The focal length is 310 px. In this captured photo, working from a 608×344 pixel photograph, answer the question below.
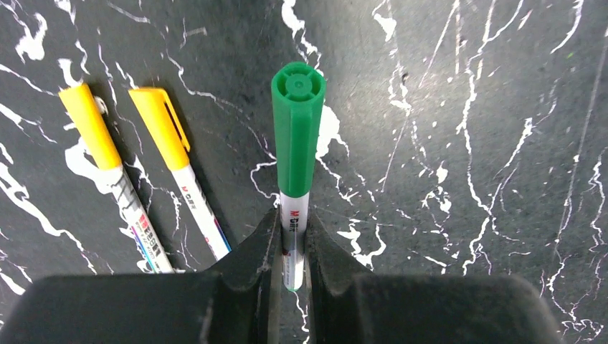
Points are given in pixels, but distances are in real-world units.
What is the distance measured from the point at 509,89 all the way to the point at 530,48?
0.060ft

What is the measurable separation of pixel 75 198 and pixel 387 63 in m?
0.183

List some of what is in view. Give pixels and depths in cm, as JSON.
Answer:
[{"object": "yellow-orange cap", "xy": [89, 125], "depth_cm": 14.4}, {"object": "green cap", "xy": [297, 129], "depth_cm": 7.2}, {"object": "pen", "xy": [294, 226], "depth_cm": 11.3}]

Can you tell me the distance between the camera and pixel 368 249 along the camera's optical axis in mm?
194

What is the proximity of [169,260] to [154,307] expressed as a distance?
7.39 inches

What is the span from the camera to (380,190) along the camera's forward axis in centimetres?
17.2

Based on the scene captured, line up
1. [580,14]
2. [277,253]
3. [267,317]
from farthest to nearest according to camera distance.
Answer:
[580,14]
[277,253]
[267,317]

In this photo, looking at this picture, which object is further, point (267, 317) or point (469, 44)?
point (469, 44)

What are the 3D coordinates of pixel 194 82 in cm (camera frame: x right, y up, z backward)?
(-4.8, 4.3, -14.2)

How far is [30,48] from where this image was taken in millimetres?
135

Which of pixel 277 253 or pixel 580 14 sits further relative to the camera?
pixel 580 14

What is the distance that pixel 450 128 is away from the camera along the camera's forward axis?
0.152 metres

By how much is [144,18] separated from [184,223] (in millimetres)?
110

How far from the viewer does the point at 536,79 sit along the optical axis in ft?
0.458

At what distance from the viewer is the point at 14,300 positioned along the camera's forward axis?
224mm

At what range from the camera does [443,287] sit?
32 mm

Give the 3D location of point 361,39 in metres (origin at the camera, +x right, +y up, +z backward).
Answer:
(0.027, 0.058, -0.132)

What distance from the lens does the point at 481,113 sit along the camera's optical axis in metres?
0.148
